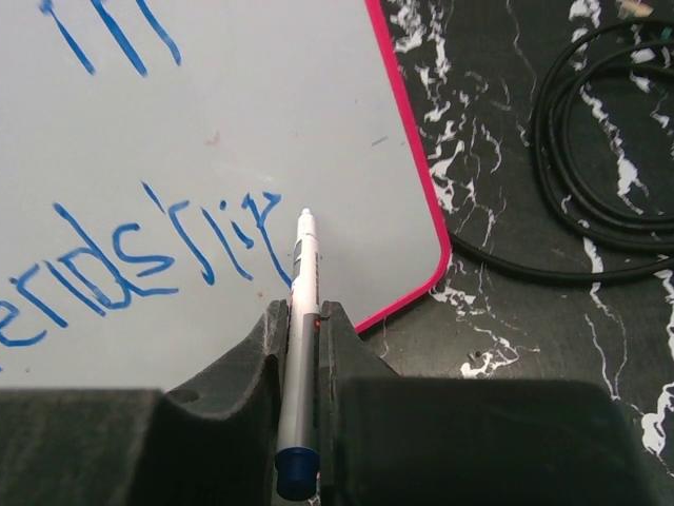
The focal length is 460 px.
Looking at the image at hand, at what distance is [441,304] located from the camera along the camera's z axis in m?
0.28

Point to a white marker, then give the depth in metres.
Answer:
[302, 264], 0.169 metres

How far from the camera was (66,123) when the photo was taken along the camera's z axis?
0.17 metres

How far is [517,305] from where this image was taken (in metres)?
0.28

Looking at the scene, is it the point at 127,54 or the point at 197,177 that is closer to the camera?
the point at 127,54

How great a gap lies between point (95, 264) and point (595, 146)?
31.6cm

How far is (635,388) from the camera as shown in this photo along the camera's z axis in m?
0.25

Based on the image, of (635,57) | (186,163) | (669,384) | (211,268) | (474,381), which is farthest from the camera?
(635,57)

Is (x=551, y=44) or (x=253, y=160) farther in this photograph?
(x=551, y=44)

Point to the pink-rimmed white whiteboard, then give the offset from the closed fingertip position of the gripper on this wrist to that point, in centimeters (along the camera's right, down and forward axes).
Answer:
(253, 116), offset (-2.4, -7.5, 3.8)

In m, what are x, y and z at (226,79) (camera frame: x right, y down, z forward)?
(-0.043, -0.067, 0.176)

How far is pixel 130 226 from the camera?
192 millimetres

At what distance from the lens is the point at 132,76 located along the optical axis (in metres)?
0.17

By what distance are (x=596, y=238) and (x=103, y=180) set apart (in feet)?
0.91

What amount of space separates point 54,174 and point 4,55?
43 mm

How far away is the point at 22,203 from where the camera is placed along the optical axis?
0.17 meters

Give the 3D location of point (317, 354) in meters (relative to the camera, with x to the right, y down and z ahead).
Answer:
(-0.005, 0.027, 0.122)

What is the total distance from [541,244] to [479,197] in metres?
0.05

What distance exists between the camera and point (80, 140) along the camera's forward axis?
0.17 m
